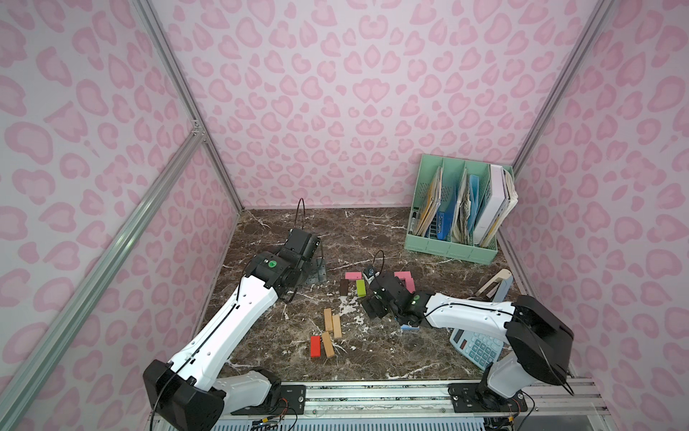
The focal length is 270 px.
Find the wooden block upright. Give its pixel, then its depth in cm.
(327, 313), 90.6 cm
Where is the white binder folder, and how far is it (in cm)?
(499, 203), 90.6 cm
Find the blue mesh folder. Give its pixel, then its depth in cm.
(444, 221), 117.2 cm
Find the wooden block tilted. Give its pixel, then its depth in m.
(336, 320), 0.894 m
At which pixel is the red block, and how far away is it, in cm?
(315, 342), 85.3 cm
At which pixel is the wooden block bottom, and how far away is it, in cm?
(329, 348), 83.2 cm
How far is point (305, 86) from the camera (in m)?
0.886
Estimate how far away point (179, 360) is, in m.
0.404
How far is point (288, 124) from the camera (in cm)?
98.0
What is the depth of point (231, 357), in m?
0.828
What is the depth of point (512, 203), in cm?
89.0
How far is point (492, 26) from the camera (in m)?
0.763
